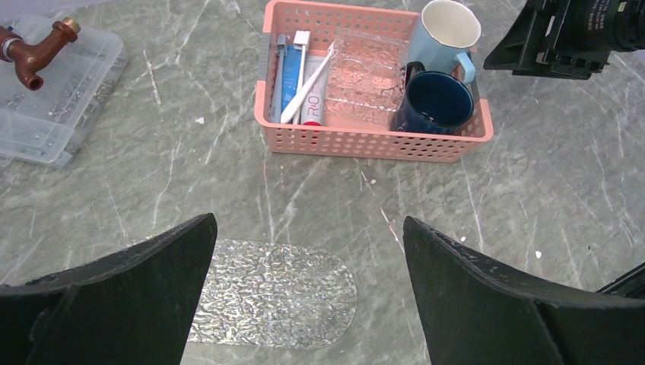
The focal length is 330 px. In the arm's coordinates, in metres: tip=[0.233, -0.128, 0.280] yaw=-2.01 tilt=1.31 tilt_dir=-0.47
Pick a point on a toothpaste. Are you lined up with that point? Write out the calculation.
Toothpaste: pixel (312, 112)
Spot straight below the gripper: (290, 290)
Gap right in the image ≈ 0.018 m
Gap up in the image ≈ 0.232 m
Image right, in the arm's axes = (cos(yaw), sin(yaw)) = (cos(-2.01), sin(-2.01)) = (-0.425, -0.905)
Image up, in the arm's axes = (-sin(yaw), cos(yaw)) = (0.905, -0.425)
Move = gap right * image right + gap up * image up = 0.018 * (-0.425, -0.905) + 0.232 * (0.905, -0.425) = (0.202, -0.115) m
New position = tip + move = (0.233, -0.128) + (0.202, -0.115) = (0.435, -0.243) m
Length of the move = sqrt(0.202^2 + (-0.115)^2) = 0.232 m
Lined up (within 0.02 m)? 0.232 >= 0.02, so no
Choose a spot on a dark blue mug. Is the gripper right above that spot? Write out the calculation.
Dark blue mug: pixel (437, 106)
Spot straight below the gripper: (290, 290)
Gap right in the image ≈ 0.197 m
Gap up in the image ≈ 0.252 m
Image right, in the arm's axes = (cos(yaw), sin(yaw)) = (cos(-2.01), sin(-2.01)) = (-0.425, -0.905)
Image up, in the arm's axes = (-sin(yaw), cos(yaw)) = (0.905, -0.425)
Move = gap right * image right + gap up * image up = 0.197 * (-0.425, -0.905) + 0.252 * (0.905, -0.425) = (0.144, -0.285) m
New position = tip + move = (0.233, -0.128) + (0.144, -0.285) = (0.377, -0.413) m
Length of the move = sqrt(0.144^2 + (-0.285)^2) = 0.319 m
Lined up (within 0.02 m)? 0.319 >= 0.02, so no
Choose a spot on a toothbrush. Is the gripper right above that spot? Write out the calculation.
Toothbrush: pixel (276, 102)
Spot straight below the gripper: (290, 290)
Gap right in the image ≈ -0.032 m
Gap up in the image ≈ 0.239 m
Image right, in the arm's axes = (cos(yaw), sin(yaw)) = (cos(-2.01), sin(-2.01)) = (-0.425, -0.905)
Image up, in the arm's axes = (-sin(yaw), cos(yaw)) = (0.905, -0.425)
Move = gap right * image right + gap up * image up = -0.032 * (-0.425, -0.905) + 0.239 * (0.905, -0.425) = (0.230, -0.073) m
New position = tip + move = (0.233, -0.128) + (0.230, -0.073) = (0.463, -0.201) m
Length of the move = sqrt(0.230^2 + (-0.073)^2) = 0.241 m
Lined up (within 0.02 m)? 0.241 >= 0.02, so no
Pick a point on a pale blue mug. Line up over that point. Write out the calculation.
Pale blue mug: pixel (446, 32)
Spot straight below the gripper: (290, 290)
Gap right in the image ≈ 0.192 m
Gap up in the image ≈ 0.327 m
Image right, in the arm's axes = (cos(yaw), sin(yaw)) = (cos(-2.01), sin(-2.01)) = (-0.425, -0.905)
Image up, in the arm's axes = (-sin(yaw), cos(yaw)) = (0.905, -0.425)
Move = gap right * image right + gap up * image up = 0.192 * (-0.425, -0.905) + 0.327 * (0.905, -0.425) = (0.214, -0.313) m
New position = tip + move = (0.233, -0.128) + (0.214, -0.313) = (0.447, -0.441) m
Length of the move = sqrt(0.214^2 + (-0.313)^2) = 0.379 m
Already lined up (within 0.02 m)? 0.379 >= 0.02, so no
